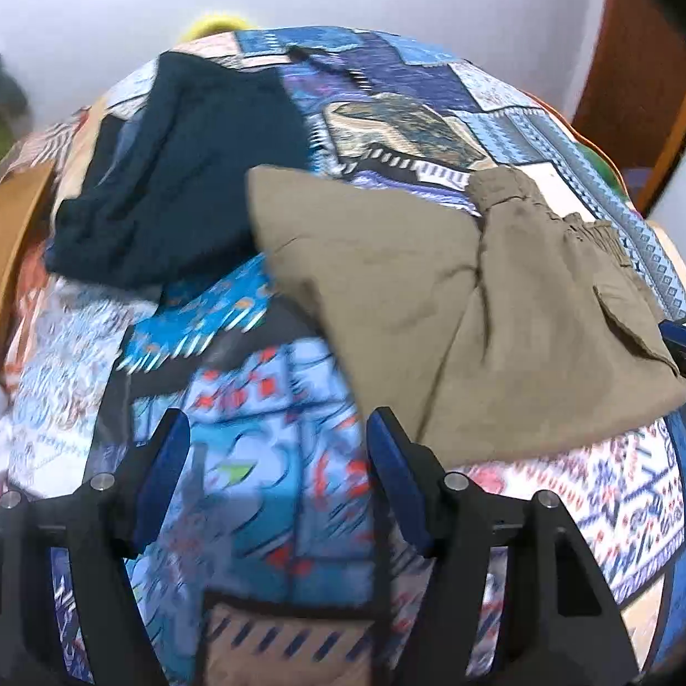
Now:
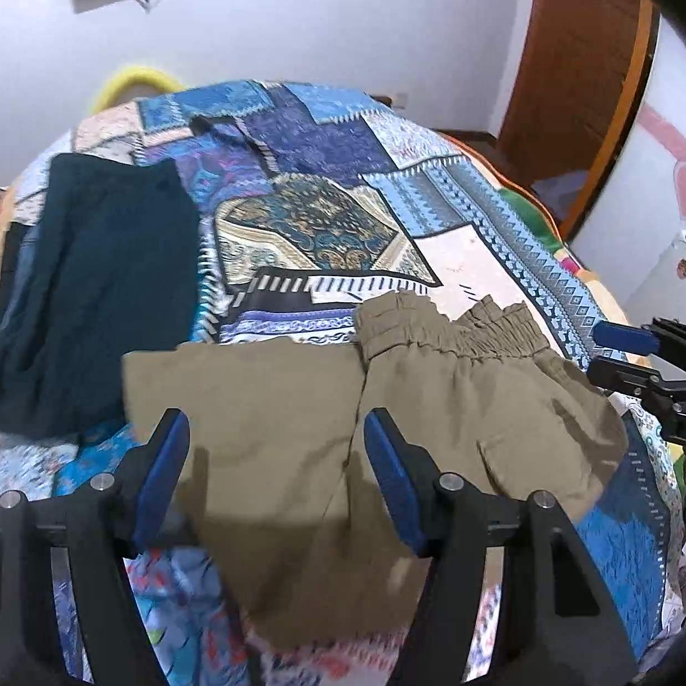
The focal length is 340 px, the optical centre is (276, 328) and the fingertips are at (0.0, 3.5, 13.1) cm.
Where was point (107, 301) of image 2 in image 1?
[213, 167]
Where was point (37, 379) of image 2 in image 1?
[131, 228]
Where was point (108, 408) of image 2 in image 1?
[206, 257]
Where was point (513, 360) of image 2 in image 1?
[607, 257]
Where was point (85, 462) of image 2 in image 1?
[166, 318]
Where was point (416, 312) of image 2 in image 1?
[526, 182]
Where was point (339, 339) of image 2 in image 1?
[450, 204]
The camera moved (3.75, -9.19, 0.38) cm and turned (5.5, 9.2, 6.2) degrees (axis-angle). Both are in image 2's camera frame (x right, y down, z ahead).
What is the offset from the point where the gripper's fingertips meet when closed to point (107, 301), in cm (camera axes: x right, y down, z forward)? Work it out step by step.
Match in image 1: (213, 167)
Lens distortion: too large to triangulate
Depth by eye ≈ 30.1 cm
Right of the camera ≈ -16.3 cm
Down from the camera ≈ -2.6 cm
From the fingertips = (right, down, depth) − fingertips = (-16.3, -2.6, 30.1) − (0.0, 3.5, 13.1) = (-16.3, -6.1, 17.0) cm
Is that point where the fingertips would close? no
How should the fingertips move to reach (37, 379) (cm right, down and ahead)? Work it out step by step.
Match in image 1: (131, 228)
Lens distortion: too large to triangulate
Depth by eye ≈ 24.8 cm
Right of the camera ≈ -21.4 cm
Down from the camera ≈ 4.5 cm
From the fingertips = (right, down, depth) − fingertips = (-21.4, 4.5, 24.8) − (0.0, 3.5, 13.1) = (-21.4, 1.0, 11.7) cm
Is that point where the fingertips would close? no
